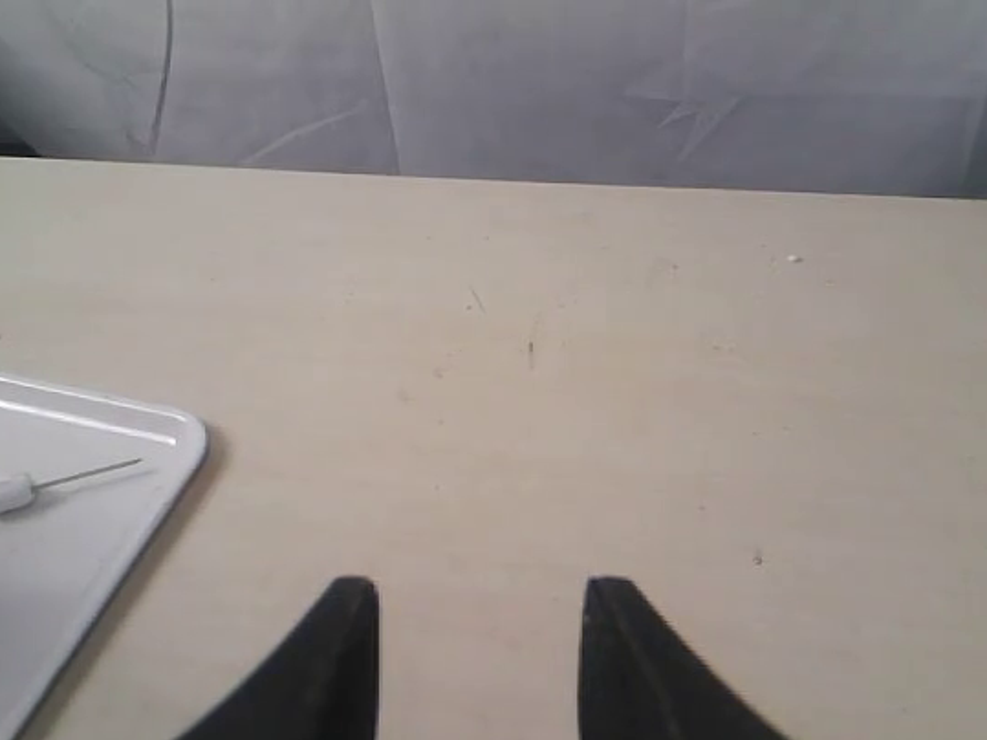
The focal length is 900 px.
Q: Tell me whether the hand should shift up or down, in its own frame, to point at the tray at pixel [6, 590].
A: down
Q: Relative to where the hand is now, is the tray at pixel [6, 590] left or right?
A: left
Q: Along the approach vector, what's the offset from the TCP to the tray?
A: 274 mm
